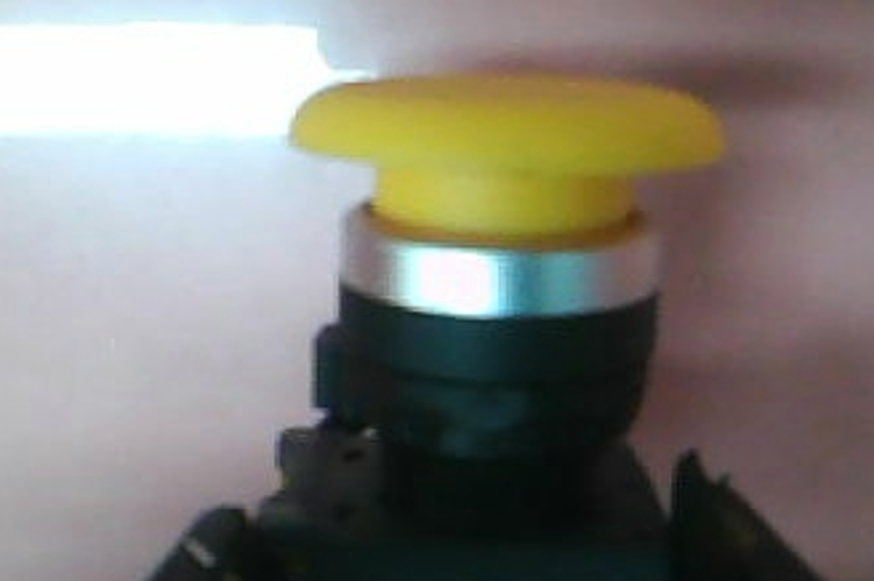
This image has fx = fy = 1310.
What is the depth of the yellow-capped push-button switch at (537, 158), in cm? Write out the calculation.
Real span ≈ 3.0 cm
Opposite edges: (350, 158), (715, 158)
Span in pixels = 715 - 350 = 365 px
Distance = focal length × real span / span in pixels = 1310 × 3.0 / 365 = 10.8 cm
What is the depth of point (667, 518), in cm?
10.8
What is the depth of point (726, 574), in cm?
9.6
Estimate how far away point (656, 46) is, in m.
0.158
